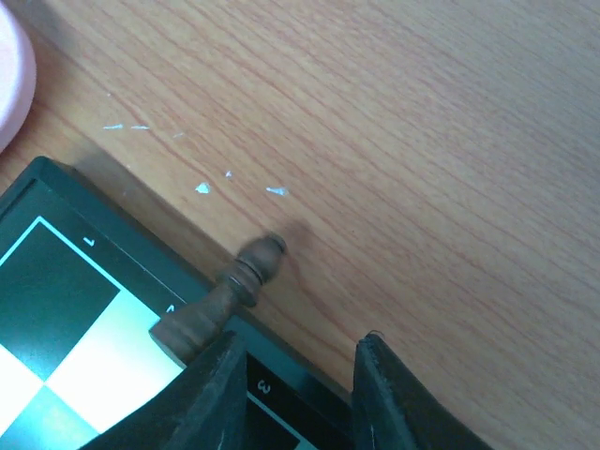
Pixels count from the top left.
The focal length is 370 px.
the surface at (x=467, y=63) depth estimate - 0.12 metres
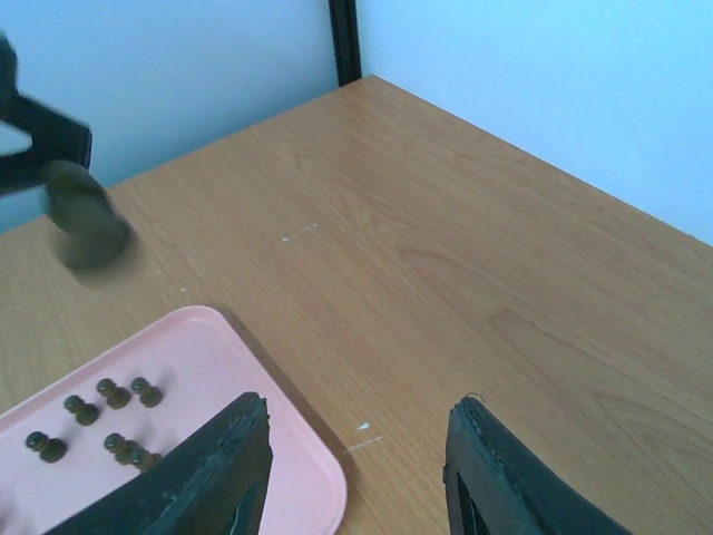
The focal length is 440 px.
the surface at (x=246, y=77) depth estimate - 0.60 metres
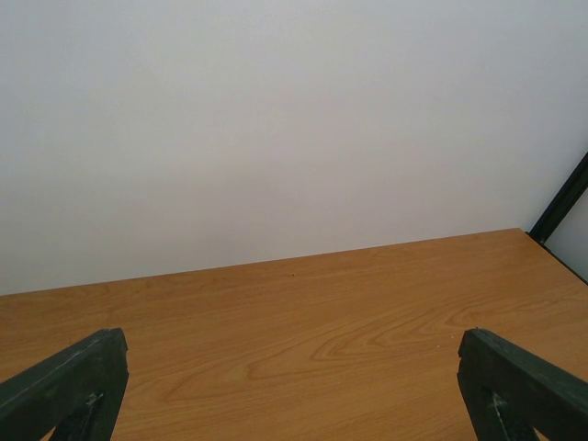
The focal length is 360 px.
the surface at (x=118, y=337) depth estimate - 0.09 metres
